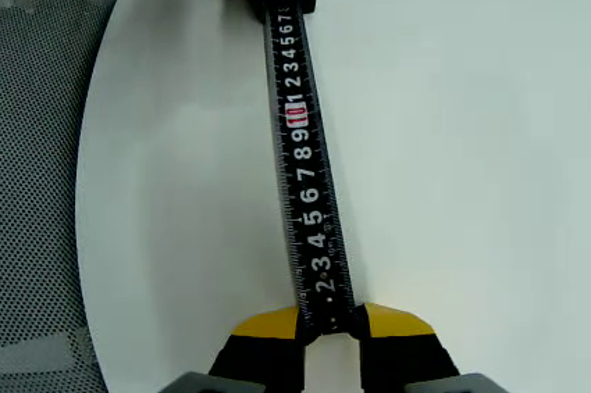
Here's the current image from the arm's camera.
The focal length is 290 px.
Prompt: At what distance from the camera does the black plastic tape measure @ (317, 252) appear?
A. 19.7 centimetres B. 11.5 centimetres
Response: B. 11.5 centimetres

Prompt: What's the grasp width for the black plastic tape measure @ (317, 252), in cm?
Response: 2.1 centimetres

